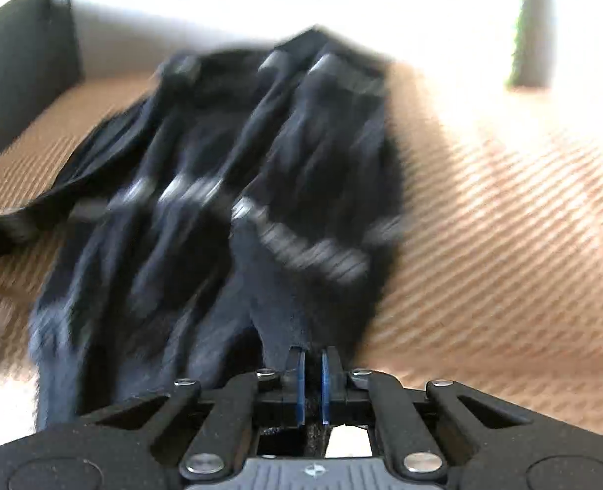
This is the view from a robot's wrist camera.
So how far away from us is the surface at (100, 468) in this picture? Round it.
5 centimeters
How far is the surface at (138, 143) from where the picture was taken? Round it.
35 centimeters
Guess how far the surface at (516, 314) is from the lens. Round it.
25 centimeters
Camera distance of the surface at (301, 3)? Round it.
46 centimeters
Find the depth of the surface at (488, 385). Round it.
22 centimeters
